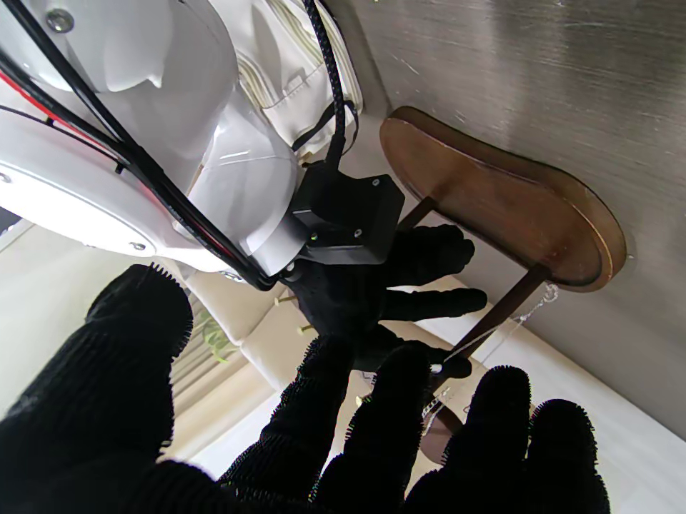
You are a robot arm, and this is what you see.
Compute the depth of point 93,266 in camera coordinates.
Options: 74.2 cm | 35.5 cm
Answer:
74.2 cm
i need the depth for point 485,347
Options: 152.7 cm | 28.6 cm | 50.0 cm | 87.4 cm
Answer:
50.0 cm
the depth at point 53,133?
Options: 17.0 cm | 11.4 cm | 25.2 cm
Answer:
11.4 cm
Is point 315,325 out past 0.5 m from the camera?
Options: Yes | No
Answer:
No
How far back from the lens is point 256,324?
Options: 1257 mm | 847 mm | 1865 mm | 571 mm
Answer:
571 mm
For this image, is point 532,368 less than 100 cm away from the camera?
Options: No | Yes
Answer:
Yes
